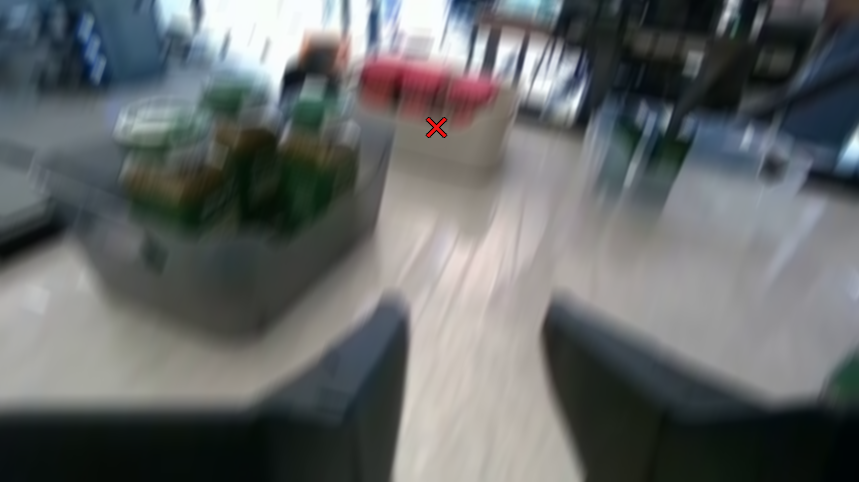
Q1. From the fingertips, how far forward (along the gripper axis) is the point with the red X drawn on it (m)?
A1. 0.448

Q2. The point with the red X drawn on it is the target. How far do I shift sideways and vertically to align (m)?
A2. 0.008 left, then 0.010 up

